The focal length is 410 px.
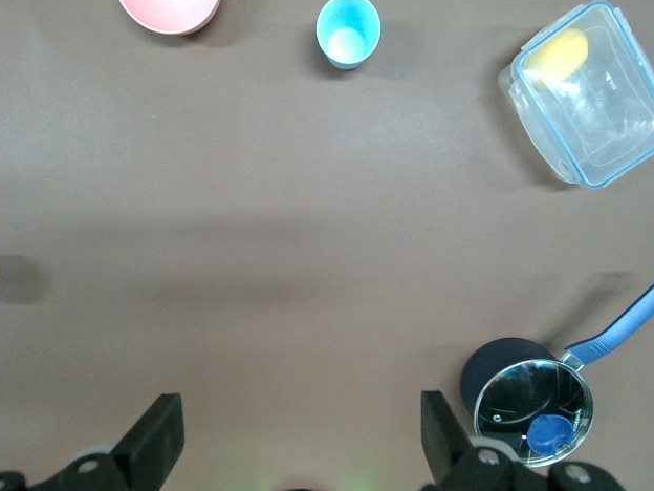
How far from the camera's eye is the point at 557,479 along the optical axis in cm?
9.4

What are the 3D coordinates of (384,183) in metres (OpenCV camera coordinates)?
(0.082, -0.089, 0.582)

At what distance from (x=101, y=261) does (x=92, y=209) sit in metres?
0.079

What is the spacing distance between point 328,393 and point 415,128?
430 millimetres

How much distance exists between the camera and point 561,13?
545 mm

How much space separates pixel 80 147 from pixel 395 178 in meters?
0.450

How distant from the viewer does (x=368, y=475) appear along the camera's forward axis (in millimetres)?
686

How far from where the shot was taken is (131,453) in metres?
0.114

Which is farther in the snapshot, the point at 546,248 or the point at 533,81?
the point at 546,248

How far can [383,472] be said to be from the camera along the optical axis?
0.684m

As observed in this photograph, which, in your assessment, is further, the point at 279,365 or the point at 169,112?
the point at 279,365

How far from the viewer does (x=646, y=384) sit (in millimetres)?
643

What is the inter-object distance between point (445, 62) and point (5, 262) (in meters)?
0.704

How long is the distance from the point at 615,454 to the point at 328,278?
577 millimetres

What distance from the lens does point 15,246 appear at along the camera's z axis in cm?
60.2

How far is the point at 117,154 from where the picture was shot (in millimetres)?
576

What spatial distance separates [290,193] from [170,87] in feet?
0.718

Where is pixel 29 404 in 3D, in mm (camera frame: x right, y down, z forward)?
(-485, 259, 658)

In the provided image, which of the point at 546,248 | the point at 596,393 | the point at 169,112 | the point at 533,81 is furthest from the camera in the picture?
the point at 596,393

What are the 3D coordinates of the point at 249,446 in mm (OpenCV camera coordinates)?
(-129, 337, 675)

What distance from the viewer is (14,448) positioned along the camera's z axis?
676 millimetres

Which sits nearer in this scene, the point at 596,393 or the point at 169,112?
the point at 169,112

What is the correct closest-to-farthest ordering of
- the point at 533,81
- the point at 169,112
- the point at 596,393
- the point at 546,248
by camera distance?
the point at 533,81 → the point at 169,112 → the point at 546,248 → the point at 596,393
